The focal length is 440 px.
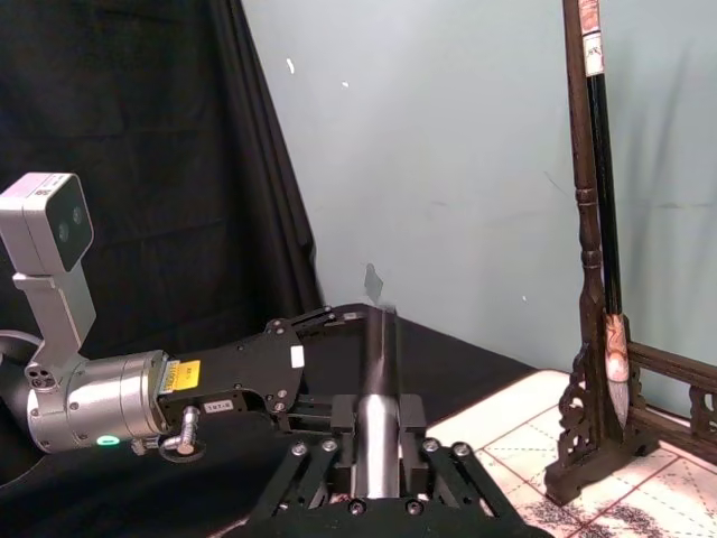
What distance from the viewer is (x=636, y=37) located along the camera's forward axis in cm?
31.7

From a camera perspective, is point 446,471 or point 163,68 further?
point 163,68

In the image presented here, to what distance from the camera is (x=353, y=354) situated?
0.614 m

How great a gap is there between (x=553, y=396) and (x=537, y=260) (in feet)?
0.444

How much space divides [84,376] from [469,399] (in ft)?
1.119

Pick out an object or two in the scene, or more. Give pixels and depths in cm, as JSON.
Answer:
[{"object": "marker", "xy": [375, 380], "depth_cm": 16.4}]

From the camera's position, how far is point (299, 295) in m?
0.961

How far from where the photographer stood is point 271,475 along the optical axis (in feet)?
1.289

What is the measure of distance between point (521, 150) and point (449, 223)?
0.479 ft

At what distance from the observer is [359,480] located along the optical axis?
14.3 cm

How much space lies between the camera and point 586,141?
250mm

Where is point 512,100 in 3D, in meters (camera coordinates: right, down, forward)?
(0.153, -0.165, 0.428)

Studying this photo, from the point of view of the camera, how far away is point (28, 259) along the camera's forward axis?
0.709 feet

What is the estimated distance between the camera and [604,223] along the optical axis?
9.94 inches

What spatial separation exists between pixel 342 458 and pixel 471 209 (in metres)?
0.425

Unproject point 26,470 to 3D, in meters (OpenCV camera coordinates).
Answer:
(-0.221, 0.135, 0.293)

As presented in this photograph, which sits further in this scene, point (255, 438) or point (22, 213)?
point (255, 438)

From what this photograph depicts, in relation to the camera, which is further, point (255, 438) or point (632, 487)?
point (255, 438)
